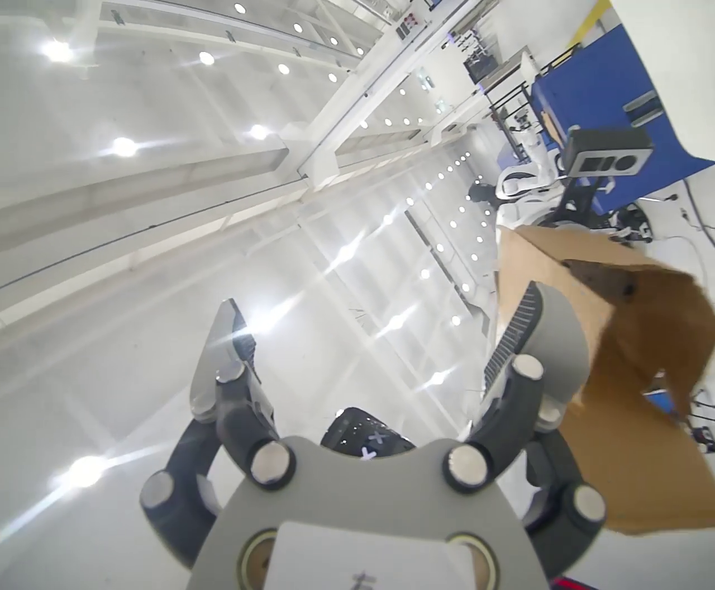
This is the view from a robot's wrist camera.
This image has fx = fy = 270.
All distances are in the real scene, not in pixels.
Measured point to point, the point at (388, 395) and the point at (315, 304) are 178.6 centimeters apart.
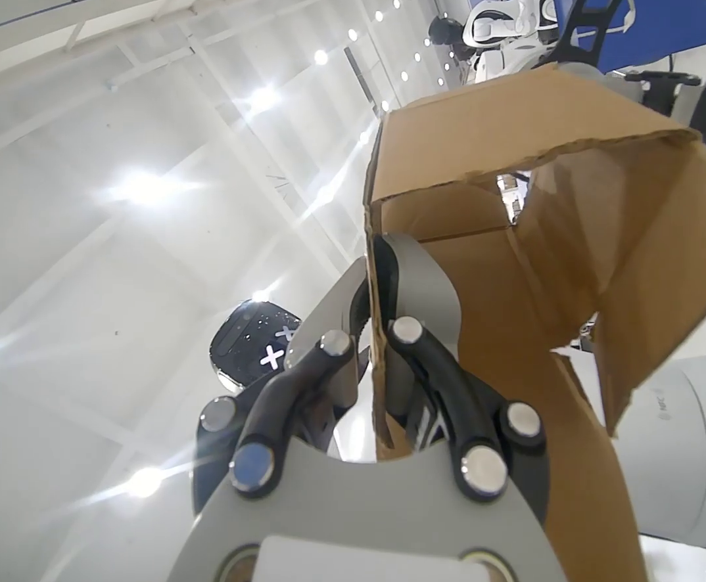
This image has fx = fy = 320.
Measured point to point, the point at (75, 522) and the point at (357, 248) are 438.5 centimeters apart.
